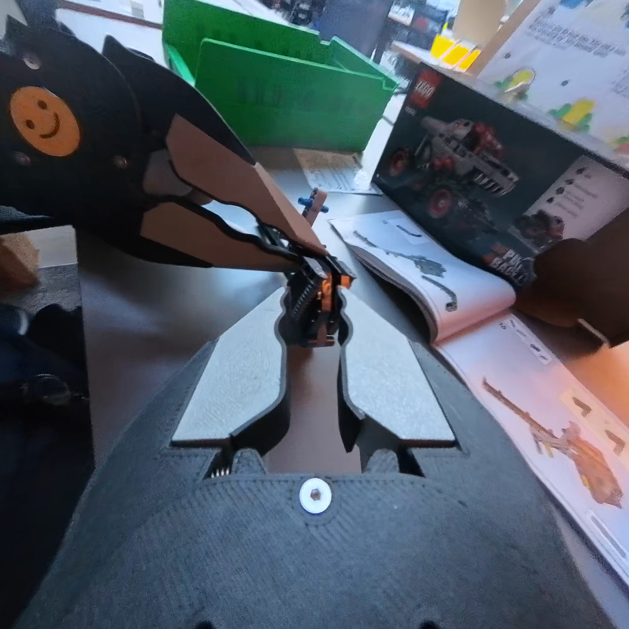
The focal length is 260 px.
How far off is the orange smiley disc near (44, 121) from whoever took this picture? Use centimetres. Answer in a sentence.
The orange smiley disc near (44, 121) sits 11.7 centimetres from the camera.

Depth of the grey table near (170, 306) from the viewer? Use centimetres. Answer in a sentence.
Measured from the camera, the grey table near (170, 306) is 19.8 centimetres away.

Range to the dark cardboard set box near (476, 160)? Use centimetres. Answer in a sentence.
From the lens, the dark cardboard set box near (476, 160) is about 28.3 centimetres away.

